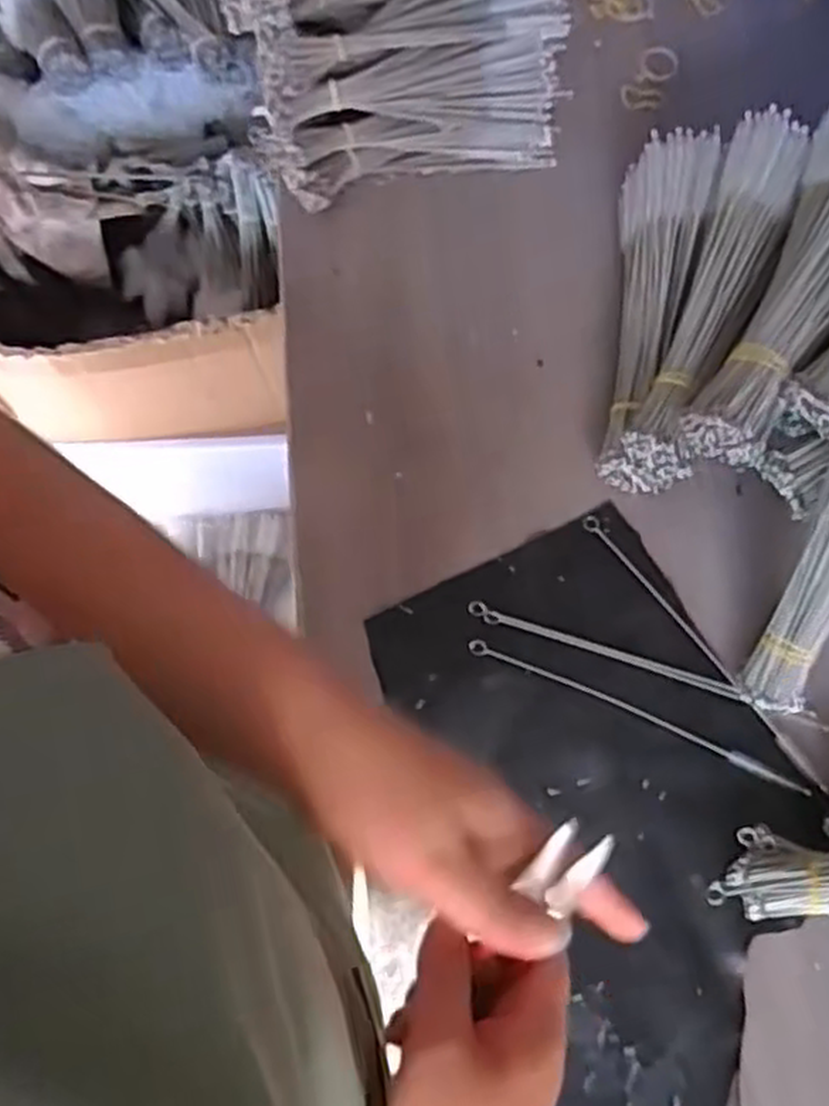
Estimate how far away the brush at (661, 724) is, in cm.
59.4
